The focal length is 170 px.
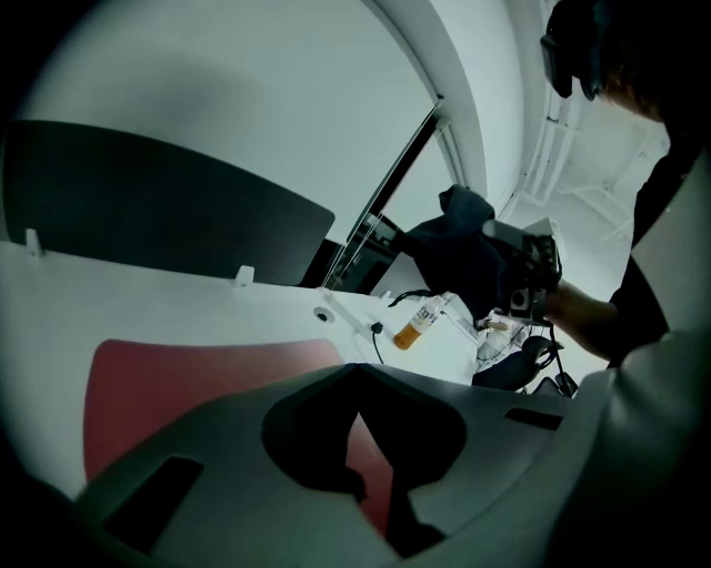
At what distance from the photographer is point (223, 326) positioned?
25.6 cm

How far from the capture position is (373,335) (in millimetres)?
458

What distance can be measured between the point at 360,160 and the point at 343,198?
15.4 cm

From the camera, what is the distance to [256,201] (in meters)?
0.28

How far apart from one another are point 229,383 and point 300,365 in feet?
0.43

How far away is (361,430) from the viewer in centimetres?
23.1

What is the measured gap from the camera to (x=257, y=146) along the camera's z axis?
1.068ft

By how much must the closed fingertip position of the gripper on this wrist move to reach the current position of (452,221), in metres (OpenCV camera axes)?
(0.080, -0.111, 0.026)

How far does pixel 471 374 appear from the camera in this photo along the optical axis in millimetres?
658

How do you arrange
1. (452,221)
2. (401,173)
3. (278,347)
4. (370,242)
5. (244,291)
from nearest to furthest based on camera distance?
(452,221), (278,347), (244,291), (401,173), (370,242)

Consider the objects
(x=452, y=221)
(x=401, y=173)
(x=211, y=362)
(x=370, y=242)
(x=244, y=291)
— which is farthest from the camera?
(x=370, y=242)

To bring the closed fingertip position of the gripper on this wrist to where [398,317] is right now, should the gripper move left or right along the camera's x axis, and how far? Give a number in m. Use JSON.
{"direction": "right", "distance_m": 0.183}

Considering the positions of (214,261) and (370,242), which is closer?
(214,261)

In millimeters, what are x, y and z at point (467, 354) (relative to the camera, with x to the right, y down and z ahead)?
(659, 424, 851)

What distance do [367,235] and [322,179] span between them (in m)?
0.45

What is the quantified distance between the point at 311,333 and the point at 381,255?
3.031ft

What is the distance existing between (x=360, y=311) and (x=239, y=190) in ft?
1.54

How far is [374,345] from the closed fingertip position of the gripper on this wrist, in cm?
37.4

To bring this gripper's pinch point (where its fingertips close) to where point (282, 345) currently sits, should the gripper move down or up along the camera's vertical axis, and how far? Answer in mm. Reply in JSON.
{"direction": "down", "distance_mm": 70}

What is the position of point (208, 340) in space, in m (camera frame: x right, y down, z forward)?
(-0.245, 0.094, 0.216)

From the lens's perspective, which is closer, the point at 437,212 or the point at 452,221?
the point at 452,221

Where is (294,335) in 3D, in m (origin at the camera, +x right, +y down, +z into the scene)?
(-0.135, 0.114, 0.347)

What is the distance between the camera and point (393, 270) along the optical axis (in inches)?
29.23

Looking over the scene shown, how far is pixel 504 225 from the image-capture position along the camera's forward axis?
0.14 meters

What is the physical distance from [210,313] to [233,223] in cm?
18.0

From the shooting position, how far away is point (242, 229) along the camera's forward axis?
0.29m

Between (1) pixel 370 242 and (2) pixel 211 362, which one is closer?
(2) pixel 211 362
